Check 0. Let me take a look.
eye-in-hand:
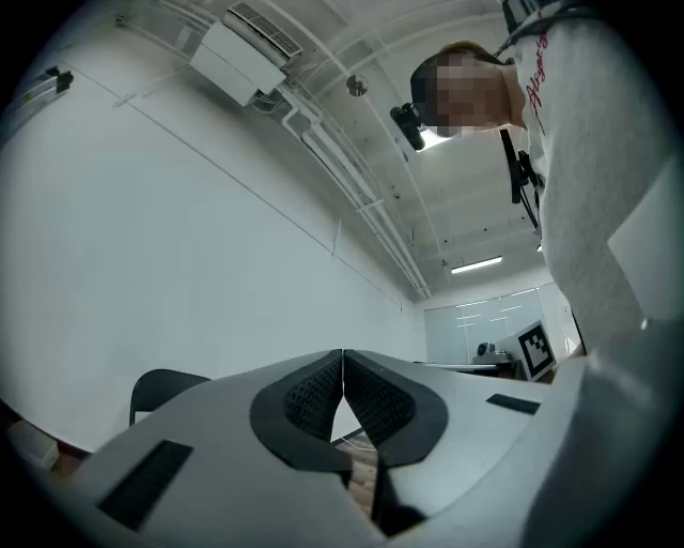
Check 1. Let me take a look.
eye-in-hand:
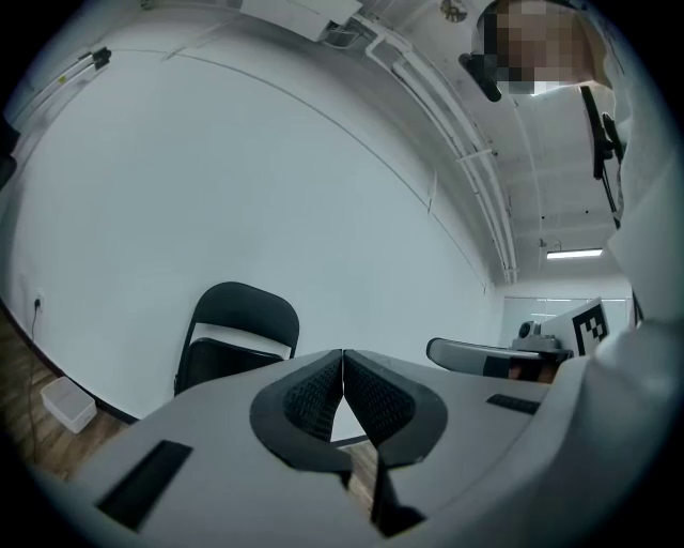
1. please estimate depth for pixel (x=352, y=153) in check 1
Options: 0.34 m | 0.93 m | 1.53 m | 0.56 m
0.93 m
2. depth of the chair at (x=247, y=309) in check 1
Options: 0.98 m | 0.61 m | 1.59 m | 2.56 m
0.61 m
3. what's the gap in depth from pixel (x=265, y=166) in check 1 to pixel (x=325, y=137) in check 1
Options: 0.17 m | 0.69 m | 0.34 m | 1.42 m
0.17 m
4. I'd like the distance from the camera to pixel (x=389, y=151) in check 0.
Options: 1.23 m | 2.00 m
2.00 m
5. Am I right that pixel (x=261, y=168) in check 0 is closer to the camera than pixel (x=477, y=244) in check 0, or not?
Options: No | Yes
Yes
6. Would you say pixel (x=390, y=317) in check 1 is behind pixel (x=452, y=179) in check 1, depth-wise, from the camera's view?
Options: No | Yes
No
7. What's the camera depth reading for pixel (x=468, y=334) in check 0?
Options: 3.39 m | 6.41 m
3.39 m
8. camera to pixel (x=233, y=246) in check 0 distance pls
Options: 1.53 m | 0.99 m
0.99 m
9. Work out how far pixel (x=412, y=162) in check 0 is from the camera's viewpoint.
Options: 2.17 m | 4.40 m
2.17 m
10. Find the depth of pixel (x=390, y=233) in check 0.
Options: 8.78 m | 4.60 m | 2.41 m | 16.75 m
2.41 m
